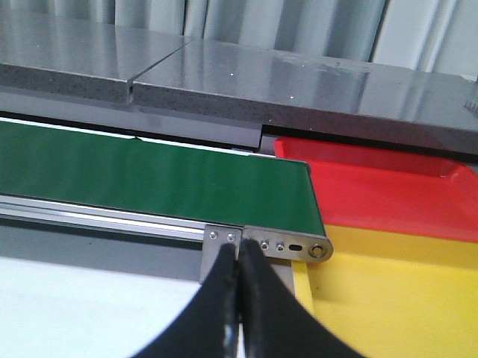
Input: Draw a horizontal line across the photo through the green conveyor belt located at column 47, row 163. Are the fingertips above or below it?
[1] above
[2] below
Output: [2]
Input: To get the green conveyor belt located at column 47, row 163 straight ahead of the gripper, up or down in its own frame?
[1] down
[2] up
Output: [1]
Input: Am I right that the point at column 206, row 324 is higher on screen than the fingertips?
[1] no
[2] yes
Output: [1]
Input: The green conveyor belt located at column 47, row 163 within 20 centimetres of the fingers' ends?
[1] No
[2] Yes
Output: [1]
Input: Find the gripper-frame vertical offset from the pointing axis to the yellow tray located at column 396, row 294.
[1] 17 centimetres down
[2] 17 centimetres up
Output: [1]
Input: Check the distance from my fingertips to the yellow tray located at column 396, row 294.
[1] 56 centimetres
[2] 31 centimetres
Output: [2]
